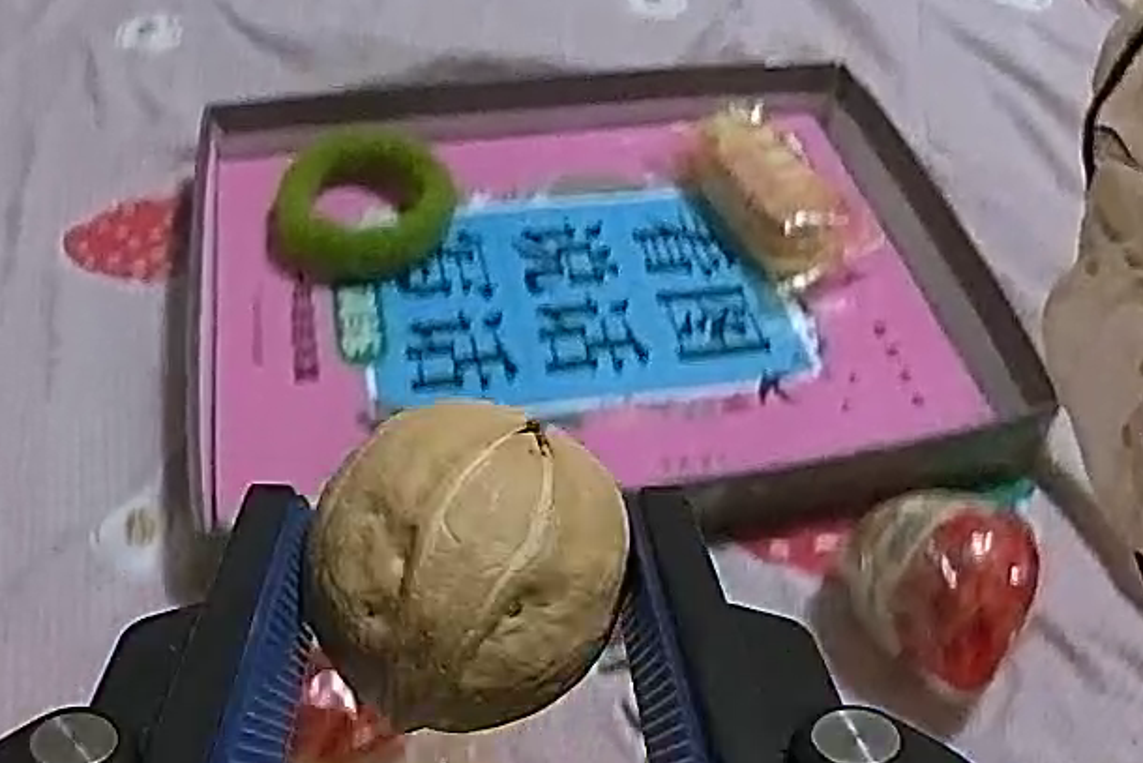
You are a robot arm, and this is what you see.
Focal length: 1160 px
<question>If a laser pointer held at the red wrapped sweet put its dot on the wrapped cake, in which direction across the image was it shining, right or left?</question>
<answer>left</answer>
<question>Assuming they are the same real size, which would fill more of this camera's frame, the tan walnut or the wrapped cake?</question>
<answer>the tan walnut</answer>
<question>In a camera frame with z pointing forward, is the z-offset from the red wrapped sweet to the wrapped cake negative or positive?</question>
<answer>positive</answer>
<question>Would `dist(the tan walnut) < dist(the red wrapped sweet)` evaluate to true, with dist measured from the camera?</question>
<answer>yes</answer>
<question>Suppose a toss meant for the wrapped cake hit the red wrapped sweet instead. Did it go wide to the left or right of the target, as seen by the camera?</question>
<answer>right</answer>
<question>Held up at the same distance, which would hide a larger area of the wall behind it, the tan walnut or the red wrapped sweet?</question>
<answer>the red wrapped sweet</answer>
